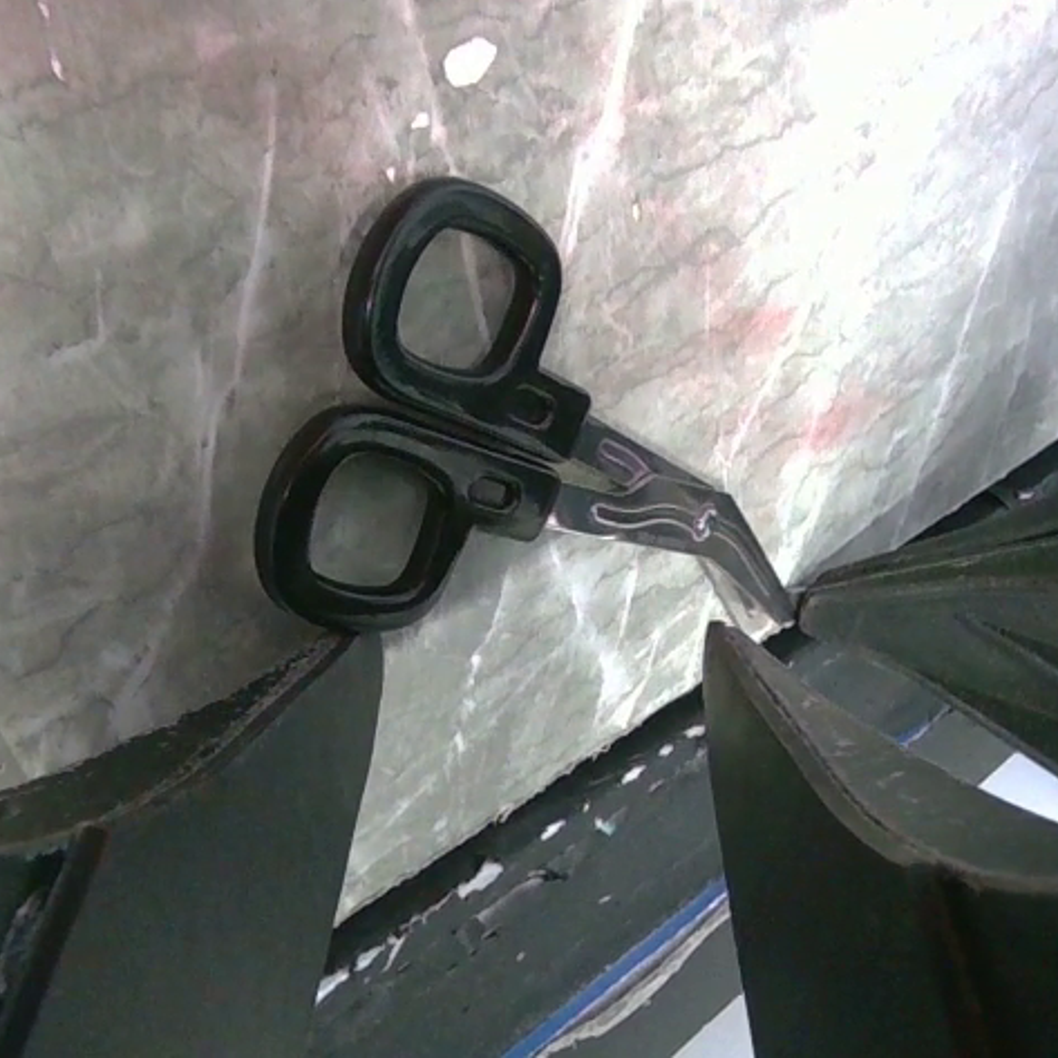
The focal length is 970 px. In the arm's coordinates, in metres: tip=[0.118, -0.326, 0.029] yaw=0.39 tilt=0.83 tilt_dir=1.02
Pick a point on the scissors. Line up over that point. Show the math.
Scissors: at (526, 470)
Going straight down, the gripper lands at: (463, 594)
Error right in the image: about 0.007 m
Error up in the image: about 0.023 m
Image right, in the arm's axes = (cos(yaw), sin(yaw)) = (cos(0.39), sin(0.39)) = (0.925, 0.380)
Image up, in the arm's axes = (-sin(yaw), cos(yaw)) = (-0.380, 0.925)
Move = error right * image right + error up * image up = 0.007 * (0.925, 0.380) + 0.023 * (-0.380, 0.925) = (-0.002, 0.024) m
Target = tip + move = (0.118, -0.326) + (-0.002, 0.024) = (0.116, -0.302) m
Distance to move = sqrt((-0.002)^2 + 0.024^2) = 0.024 m
Lined up to begin with (within 0.02 m)? 0.024 >= 0.02, so no
